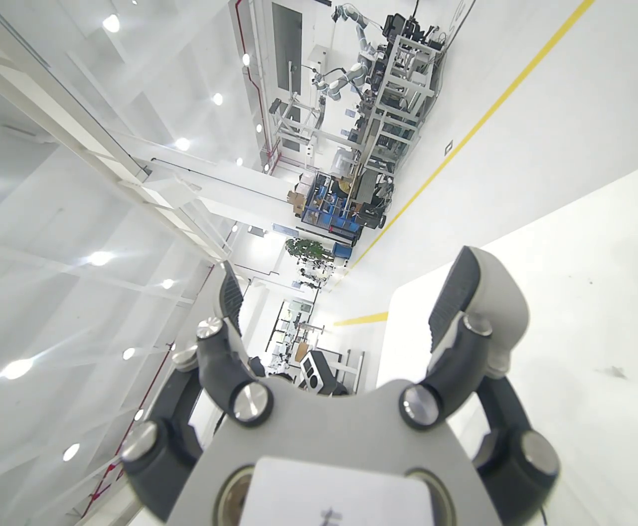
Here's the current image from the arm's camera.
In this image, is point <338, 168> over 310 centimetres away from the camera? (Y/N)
Y
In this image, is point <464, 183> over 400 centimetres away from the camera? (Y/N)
N
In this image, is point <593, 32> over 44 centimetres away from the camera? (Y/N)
Y
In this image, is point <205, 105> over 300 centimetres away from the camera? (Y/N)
Y
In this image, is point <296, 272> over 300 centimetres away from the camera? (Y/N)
Y
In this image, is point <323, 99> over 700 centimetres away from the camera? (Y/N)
N
